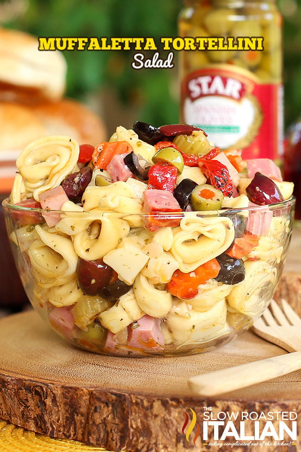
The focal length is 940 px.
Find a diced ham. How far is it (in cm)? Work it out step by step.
Location: (158, 206)
Endpoints: (151, 189), (167, 226)
Size in pixels = √((167 - 151)² + (226 - 189)²) = 40 px
Physical size ≈ 1.9 cm
Depth = focal length · physical size / size in pixels = 940 · 1.9 / 40 = 44.6 cm
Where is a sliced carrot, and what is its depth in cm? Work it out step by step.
Location: (192, 279)
Endpoints: (169, 292), (219, 265)
Size in pixels = √((219 - 169)² + (292 - 265)²) = 57 px
Physical size ≈ 2.8 cm
Depth = focal length · physical size / size in pixels = 940 · 2.8 / 57 = 46.2 cm
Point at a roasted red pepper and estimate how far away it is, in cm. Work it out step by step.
Location: (198, 159)
Endpoints: (183, 160), (219, 153)
Size in pixels = √((219 - 183)² + (160 - 153)²) = 37 px
Physical size ≈ 1.9 cm
Depth = focal length · physical size / size in pixels = 940 · 1.9 / 37 = 48.3 cm
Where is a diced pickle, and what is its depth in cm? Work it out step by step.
Location: (88, 309)
Endpoints: (74, 320), (106, 299)
Size in pixels = √((106 - 74)² + (320 - 299)²) = 38 px
Physical size ≈ 1.9 cm
Depth = focal length · physical size / size in pixels = 940 · 1.9 / 38 = 47.0 cm
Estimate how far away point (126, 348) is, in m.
0.492
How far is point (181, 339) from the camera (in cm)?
48.6
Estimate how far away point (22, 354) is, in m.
0.511
